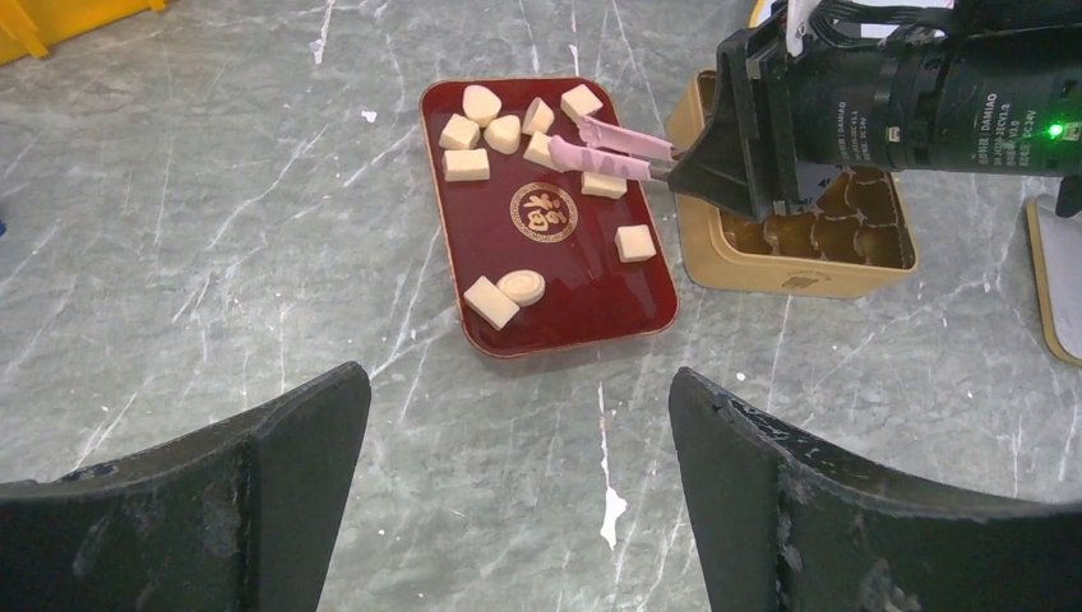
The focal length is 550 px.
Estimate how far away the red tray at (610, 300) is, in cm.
45.2
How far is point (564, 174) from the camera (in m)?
0.462
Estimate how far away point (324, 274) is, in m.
0.390
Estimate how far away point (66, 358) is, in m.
0.336
